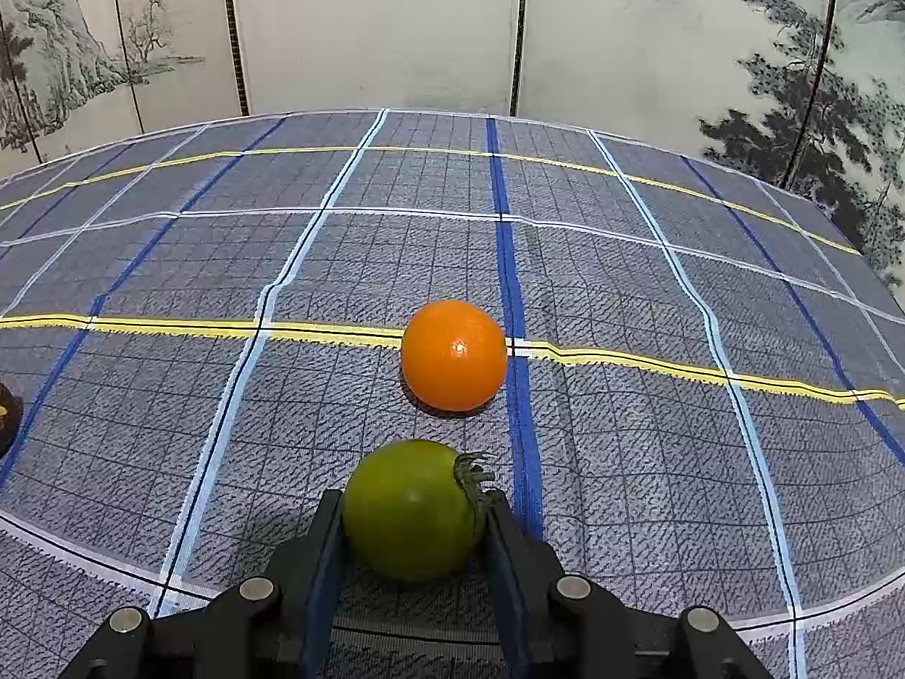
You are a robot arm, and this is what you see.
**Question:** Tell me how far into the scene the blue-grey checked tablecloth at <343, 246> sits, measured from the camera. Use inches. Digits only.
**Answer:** 8.6

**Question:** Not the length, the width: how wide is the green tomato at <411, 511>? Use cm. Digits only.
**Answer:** 3.4

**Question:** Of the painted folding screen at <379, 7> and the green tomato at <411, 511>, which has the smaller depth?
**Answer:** green tomato

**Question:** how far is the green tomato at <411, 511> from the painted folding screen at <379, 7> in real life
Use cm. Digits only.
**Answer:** 77.5

